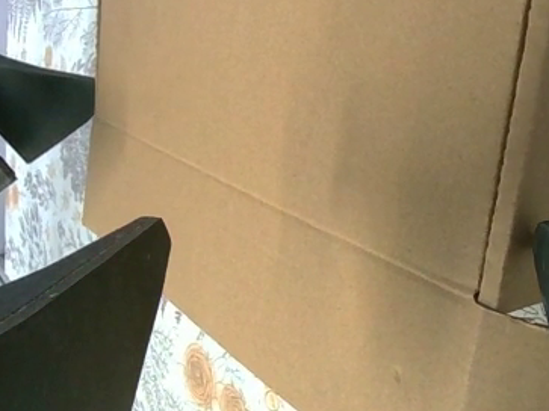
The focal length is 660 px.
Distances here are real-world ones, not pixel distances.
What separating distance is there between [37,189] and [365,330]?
572 mm

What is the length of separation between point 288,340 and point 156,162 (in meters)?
0.101

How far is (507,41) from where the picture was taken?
12.9 centimetres

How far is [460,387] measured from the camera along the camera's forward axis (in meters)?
0.147

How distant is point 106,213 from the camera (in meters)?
0.314

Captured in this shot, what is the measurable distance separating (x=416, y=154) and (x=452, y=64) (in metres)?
0.023

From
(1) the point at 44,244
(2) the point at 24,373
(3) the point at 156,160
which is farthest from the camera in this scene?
(1) the point at 44,244

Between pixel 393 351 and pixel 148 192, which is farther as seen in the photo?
pixel 148 192

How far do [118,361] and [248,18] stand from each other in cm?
11.8

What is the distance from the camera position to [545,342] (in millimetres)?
140

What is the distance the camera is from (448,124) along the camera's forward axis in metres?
0.143

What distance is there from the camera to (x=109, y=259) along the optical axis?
0.120m

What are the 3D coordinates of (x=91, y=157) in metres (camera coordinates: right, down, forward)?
(-0.088, -0.024, 0.332)

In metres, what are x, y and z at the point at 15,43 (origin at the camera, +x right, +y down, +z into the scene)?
(-0.266, -0.170, 0.704)

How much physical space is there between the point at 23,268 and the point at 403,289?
65.6cm

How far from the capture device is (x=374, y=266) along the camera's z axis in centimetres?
16.6

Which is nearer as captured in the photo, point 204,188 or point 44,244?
point 204,188

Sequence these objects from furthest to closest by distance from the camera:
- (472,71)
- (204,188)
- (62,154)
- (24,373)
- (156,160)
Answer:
1. (62,154)
2. (156,160)
3. (204,188)
4. (472,71)
5. (24,373)

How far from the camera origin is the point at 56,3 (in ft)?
1.935

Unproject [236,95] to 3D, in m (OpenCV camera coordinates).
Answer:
(-0.012, -0.036, 0.212)

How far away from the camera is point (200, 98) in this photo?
9.11 inches

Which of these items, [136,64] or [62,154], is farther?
[62,154]

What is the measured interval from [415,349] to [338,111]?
64mm
